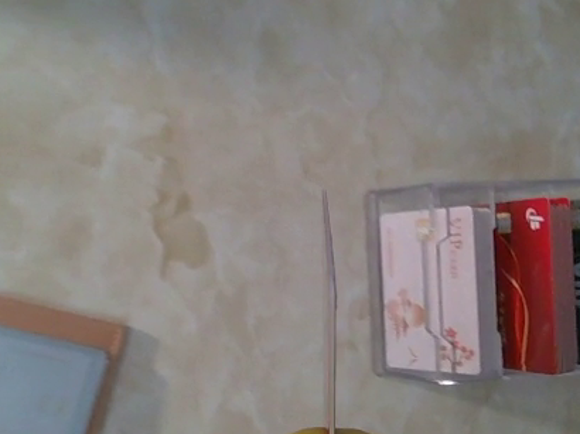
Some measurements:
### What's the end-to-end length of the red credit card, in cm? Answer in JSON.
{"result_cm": 8.8}

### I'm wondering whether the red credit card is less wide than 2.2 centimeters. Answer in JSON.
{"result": false}

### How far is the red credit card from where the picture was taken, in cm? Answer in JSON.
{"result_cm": 28.4}

